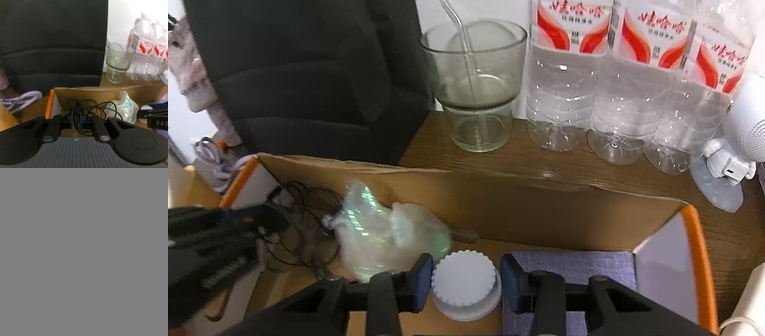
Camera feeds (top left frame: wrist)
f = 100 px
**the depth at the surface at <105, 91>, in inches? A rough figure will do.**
Roughly 7 inches

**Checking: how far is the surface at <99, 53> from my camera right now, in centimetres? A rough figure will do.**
Roughly 18 centimetres

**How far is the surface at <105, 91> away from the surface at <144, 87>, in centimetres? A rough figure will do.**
Roughly 10 centimetres

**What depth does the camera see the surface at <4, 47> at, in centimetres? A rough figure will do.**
Roughly 15 centimetres

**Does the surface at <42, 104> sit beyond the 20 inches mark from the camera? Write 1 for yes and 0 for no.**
0

